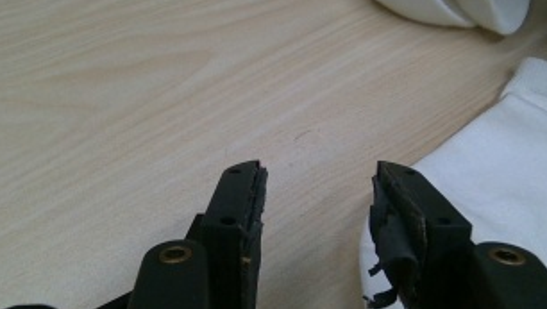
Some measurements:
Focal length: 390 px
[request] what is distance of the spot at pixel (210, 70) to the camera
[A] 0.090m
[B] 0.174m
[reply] [B] 0.174m
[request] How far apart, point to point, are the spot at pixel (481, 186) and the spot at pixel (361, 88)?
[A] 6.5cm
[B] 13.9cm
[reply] [A] 6.5cm
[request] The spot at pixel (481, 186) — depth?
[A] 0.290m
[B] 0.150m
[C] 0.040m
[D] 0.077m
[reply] [B] 0.150m
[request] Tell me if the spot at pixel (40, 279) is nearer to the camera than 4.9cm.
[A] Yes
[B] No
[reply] [B] No
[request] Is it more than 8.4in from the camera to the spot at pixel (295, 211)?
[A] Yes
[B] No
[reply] [B] No
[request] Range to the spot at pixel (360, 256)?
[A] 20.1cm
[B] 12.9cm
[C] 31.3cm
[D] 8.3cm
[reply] [B] 12.9cm
